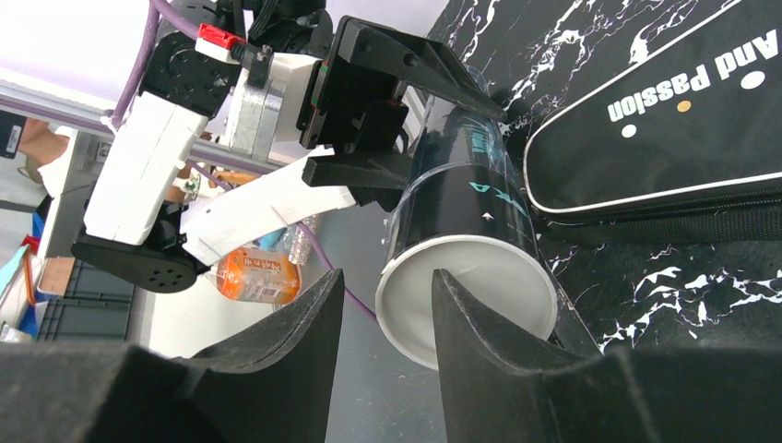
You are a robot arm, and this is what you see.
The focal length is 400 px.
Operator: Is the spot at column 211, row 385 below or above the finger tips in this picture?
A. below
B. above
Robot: A
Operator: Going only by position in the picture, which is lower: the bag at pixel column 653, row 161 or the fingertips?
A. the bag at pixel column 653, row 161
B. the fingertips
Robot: B
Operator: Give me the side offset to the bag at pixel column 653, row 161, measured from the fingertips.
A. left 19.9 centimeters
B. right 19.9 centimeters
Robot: B
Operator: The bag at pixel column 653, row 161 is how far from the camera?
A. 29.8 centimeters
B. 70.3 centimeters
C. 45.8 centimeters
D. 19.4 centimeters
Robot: A
